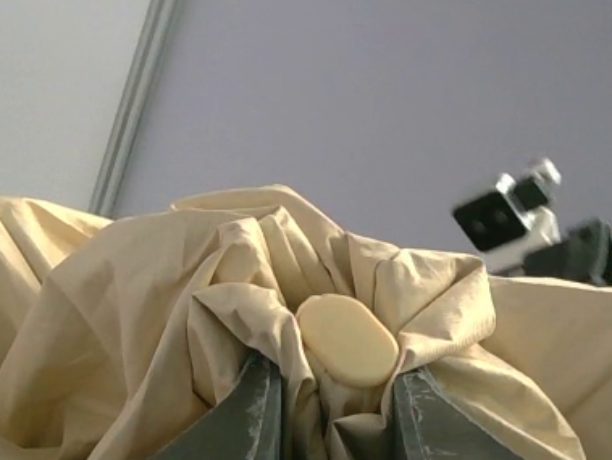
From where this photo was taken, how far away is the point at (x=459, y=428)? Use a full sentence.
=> Looking through the camera, the point at (x=459, y=428) is about 90 millimetres away.
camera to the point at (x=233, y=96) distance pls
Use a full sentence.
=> The camera is separated from the point at (x=233, y=96) by 932 millimetres.
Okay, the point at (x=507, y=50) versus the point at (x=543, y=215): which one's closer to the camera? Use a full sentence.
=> Depth-wise, of the point at (x=507, y=50) and the point at (x=543, y=215), the nearer is the point at (x=543, y=215).
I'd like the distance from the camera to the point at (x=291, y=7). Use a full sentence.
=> The estimated depth of the point at (x=291, y=7) from the camera is 896 millimetres.
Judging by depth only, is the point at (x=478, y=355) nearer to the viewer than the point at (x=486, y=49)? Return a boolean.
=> True
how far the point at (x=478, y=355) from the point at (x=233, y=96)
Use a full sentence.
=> The real-world distance between the point at (x=478, y=355) and the point at (x=233, y=96) is approximately 846 millimetres.
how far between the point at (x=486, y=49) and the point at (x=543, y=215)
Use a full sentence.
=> Between the point at (x=486, y=49) and the point at (x=543, y=215), the distance is 478 millimetres.
